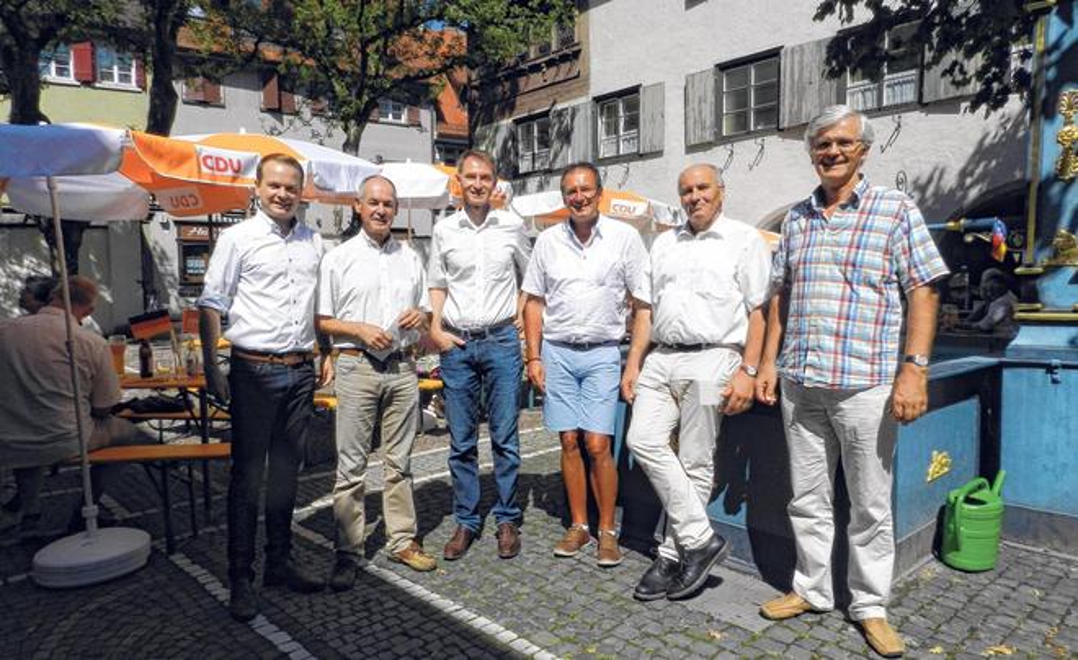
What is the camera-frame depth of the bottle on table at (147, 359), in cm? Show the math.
Edge pixels: (144, 340), (147, 378)
True size parallel to the image plane ≈ 33.8 cm
Size in the image = √((147 - 144)² + (378 - 340)²) = 38 px
Focal length ≈ 730 px
Distance from the camera = focal length × true size / size in the image = 730 × 33.8 / 38 = 649.3 cm
